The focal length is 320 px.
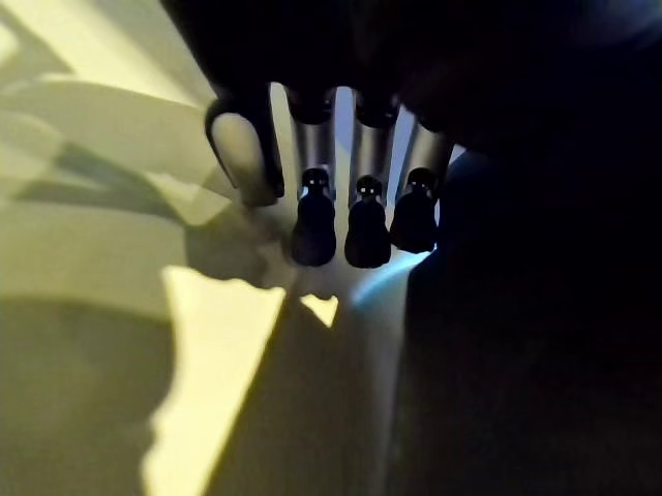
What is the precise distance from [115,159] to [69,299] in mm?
38

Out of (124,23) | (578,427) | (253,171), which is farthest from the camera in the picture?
(124,23)

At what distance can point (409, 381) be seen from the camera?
77 mm

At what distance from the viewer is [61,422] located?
6.1 centimetres

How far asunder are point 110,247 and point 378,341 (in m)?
0.067

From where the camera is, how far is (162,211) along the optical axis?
3.33 inches

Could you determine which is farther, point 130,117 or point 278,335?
point 130,117

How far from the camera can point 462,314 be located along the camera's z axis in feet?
0.242

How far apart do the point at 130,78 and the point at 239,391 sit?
0.096m

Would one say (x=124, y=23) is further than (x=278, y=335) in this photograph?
Yes

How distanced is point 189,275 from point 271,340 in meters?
0.020

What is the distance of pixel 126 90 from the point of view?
0.092 m

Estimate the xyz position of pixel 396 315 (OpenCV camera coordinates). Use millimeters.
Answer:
(16, 14, 89)

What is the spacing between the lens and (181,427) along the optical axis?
0.049 metres

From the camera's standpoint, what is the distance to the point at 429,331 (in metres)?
0.078

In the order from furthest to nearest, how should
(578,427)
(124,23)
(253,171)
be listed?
(124,23) > (253,171) > (578,427)

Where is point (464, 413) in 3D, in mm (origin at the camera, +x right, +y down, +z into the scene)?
(25, 29, 64)

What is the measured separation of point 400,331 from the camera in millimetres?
87

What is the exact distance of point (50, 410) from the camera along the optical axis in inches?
2.38

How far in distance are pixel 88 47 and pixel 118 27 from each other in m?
0.016

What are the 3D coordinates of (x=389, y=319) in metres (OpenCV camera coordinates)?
(0.014, 0.015, 0.088)

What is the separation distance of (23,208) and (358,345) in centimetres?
7.8

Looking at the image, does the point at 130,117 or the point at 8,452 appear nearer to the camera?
the point at 8,452
